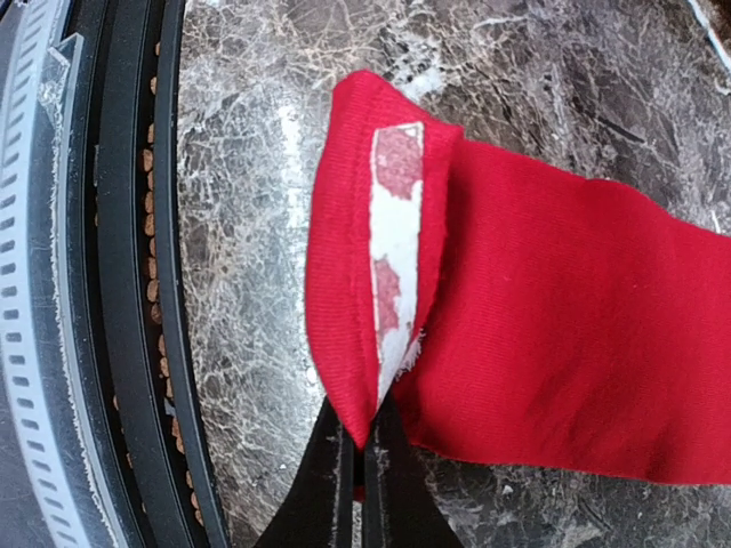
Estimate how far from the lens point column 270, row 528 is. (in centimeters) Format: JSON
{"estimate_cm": 4.2}
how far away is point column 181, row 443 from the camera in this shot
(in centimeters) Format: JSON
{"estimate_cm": 12.8}
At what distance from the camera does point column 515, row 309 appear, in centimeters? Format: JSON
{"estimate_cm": 8.9}
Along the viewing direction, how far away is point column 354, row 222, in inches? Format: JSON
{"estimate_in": 2.7}
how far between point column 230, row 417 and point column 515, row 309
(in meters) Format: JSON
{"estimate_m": 0.093}
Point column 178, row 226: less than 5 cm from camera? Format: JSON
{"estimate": false}
